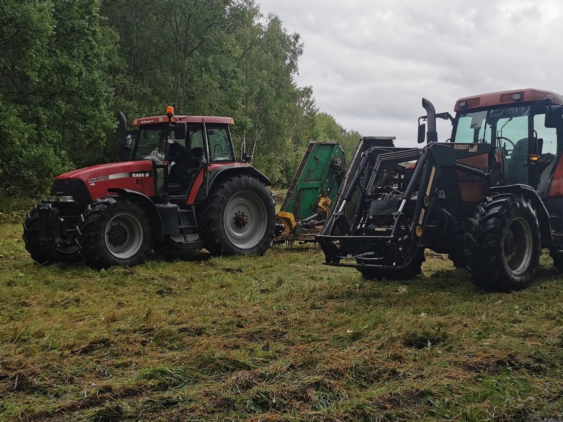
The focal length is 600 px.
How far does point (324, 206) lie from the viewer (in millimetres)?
12512

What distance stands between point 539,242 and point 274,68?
3211cm

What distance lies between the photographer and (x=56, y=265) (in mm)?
9264

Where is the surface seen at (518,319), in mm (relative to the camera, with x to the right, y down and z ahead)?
(2294, 1046, 5606)

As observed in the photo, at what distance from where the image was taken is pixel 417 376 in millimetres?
4037

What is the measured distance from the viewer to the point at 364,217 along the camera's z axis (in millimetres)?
7302

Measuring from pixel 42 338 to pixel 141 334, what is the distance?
0.81 meters

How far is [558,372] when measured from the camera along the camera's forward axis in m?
4.13

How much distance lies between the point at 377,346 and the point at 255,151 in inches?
1222

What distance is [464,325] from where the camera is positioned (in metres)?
5.37

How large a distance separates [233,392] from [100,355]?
1407 mm

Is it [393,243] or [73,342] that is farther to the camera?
[393,243]

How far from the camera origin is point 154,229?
9.80 metres

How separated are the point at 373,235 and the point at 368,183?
86 cm

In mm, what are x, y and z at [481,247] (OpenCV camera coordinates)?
(2287, 421, 6706)

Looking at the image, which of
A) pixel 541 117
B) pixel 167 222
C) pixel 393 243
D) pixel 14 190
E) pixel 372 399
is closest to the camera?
pixel 372 399

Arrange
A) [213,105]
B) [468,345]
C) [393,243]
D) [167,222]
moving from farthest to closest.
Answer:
1. [213,105]
2. [167,222]
3. [393,243]
4. [468,345]

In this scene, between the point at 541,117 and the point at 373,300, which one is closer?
the point at 373,300

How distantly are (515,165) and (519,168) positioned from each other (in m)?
0.08

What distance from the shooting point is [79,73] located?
18.8 metres

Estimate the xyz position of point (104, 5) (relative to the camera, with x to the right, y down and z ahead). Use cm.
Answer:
(-699, -813, 2474)

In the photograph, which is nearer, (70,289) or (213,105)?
(70,289)

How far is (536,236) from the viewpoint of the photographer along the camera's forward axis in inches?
289
